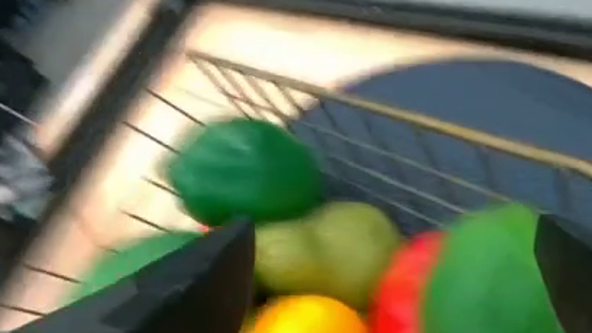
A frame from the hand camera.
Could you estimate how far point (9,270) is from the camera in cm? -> 57.0 cm
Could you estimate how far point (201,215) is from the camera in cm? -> 25.8 cm
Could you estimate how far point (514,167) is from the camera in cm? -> 26.6 cm
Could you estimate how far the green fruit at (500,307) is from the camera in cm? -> 13.8 cm
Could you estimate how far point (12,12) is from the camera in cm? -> 375.1 cm
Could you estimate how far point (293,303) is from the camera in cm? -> 22.1 cm
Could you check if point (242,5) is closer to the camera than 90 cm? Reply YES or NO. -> YES
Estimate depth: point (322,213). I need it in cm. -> 25.7 cm
